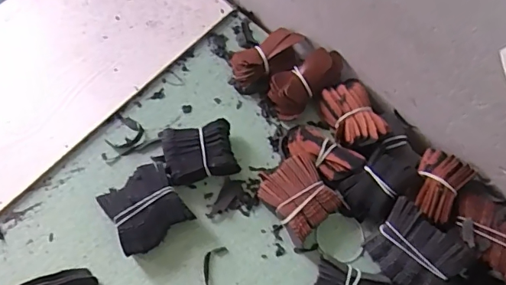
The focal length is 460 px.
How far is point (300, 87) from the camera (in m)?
0.51
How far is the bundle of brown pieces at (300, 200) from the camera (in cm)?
49.7
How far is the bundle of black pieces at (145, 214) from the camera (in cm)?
48.0
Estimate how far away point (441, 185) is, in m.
0.46
